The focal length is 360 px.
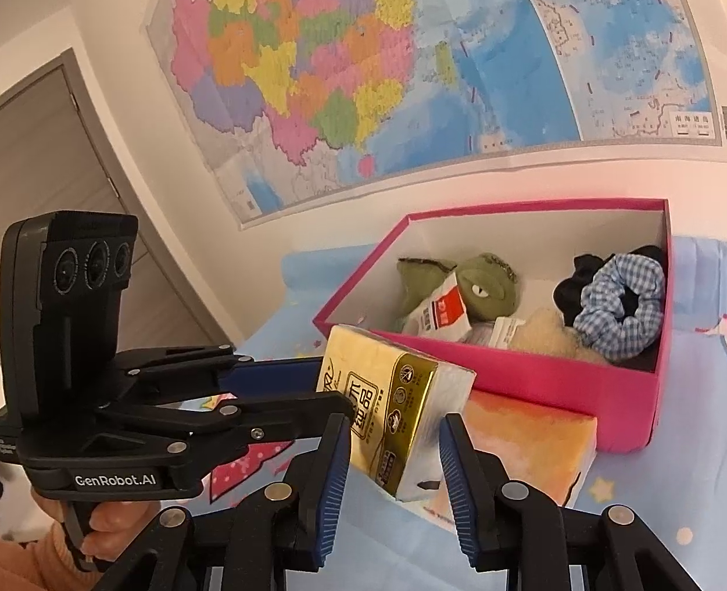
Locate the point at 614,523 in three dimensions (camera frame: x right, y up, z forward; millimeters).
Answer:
(53, -47, 50)

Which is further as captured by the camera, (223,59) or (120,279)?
(223,59)

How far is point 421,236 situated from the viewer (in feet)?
1.349

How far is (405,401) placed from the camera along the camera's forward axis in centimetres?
11.6

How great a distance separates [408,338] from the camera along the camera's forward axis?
0.237 m

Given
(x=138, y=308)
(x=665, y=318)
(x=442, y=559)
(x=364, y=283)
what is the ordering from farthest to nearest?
(x=138, y=308)
(x=364, y=283)
(x=442, y=559)
(x=665, y=318)

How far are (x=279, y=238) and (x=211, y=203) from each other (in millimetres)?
303

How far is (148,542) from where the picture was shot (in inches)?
2.06

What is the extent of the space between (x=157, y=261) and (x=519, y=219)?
1.434 meters

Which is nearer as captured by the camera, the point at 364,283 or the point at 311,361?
the point at 311,361

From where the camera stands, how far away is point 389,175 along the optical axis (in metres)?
0.435

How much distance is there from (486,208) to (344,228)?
284 millimetres

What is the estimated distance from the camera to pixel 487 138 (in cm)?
31.5

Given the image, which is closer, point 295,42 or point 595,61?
point 595,61

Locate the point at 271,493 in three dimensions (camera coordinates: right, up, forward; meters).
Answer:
(-0.023, -0.046, 0.074)

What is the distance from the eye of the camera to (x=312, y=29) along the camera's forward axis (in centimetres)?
35.2

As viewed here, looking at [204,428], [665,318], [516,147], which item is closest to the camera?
[204,428]

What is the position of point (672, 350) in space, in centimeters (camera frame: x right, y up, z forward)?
(24.3, -3.7, 20.3)

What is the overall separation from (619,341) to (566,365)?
66 millimetres

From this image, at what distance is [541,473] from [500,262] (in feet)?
0.679

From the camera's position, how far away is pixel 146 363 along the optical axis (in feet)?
0.544

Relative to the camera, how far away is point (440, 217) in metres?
0.375

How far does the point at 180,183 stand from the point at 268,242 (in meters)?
0.458
